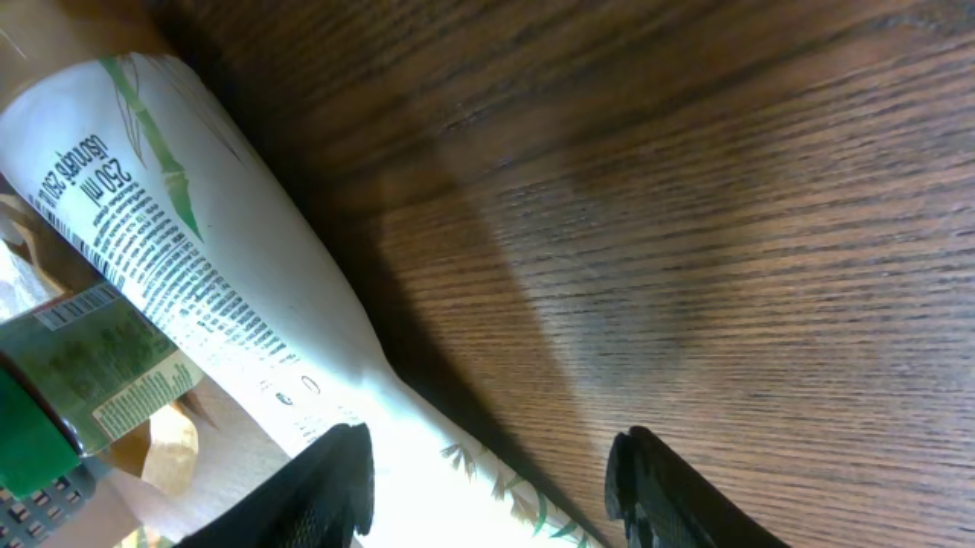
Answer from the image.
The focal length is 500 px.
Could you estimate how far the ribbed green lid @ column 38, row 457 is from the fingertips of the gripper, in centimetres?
Approximately 20 centimetres.
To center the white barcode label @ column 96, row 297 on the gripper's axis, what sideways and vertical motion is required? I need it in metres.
Go 0.17 metres to the left and 0.03 metres down.
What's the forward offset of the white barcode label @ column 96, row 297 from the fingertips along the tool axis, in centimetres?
Around 12 centimetres to go.
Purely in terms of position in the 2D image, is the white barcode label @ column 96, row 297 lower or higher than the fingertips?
In the 2D image, the white barcode label @ column 96, row 297 appears higher than the fingertips.
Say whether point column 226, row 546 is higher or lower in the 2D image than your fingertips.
In the 2D image, point column 226, row 546 appears lower than the fingertips.
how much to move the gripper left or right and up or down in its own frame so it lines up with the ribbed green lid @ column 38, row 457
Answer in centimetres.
To line the gripper up with the ribbed green lid @ column 38, row 457 in its own frame, it should move 17 centimetres to the left and 7 centimetres down.
